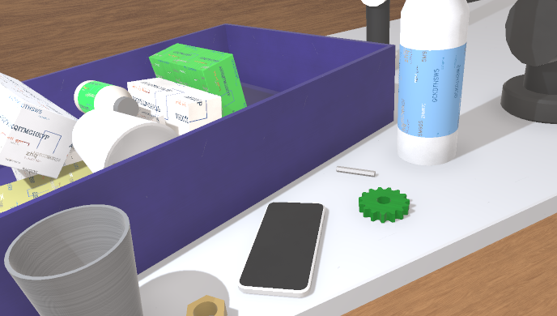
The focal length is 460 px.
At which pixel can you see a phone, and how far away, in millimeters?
[284,250], 458 millimeters

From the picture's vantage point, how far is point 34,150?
1.588 ft

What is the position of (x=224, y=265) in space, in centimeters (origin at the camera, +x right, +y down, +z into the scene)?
(-5.4, 10.8, 45.9)

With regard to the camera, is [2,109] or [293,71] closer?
[2,109]

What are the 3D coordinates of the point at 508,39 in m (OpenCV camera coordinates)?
(0.339, -0.174, 0.679)

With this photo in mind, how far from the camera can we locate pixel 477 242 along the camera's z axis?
47.8 centimetres

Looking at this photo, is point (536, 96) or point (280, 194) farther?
point (536, 96)

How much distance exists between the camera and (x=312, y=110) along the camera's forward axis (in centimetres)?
57.8

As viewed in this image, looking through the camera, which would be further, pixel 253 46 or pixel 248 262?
pixel 253 46

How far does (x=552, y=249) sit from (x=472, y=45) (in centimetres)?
96.1

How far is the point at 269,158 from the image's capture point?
547 mm

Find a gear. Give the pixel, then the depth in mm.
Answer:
(384, 204), 506 mm

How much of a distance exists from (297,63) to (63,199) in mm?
526

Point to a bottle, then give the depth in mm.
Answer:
(104, 98), 607 mm

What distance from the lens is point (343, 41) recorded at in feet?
2.376

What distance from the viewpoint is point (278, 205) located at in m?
0.530

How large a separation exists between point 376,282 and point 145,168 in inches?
9.56

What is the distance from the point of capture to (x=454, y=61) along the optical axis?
20.93 inches

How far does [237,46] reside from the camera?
3.029 feet

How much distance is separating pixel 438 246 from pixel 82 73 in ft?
2.004
